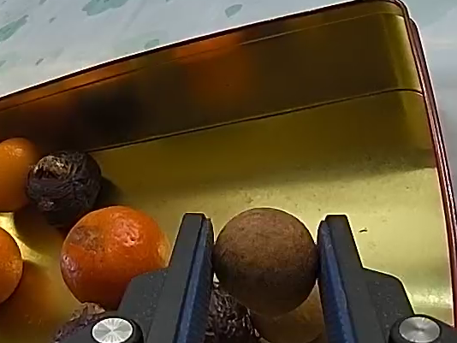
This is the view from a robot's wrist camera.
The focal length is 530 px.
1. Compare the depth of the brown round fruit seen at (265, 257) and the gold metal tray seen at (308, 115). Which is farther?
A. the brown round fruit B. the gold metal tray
B
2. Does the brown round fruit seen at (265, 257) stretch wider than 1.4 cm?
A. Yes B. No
A
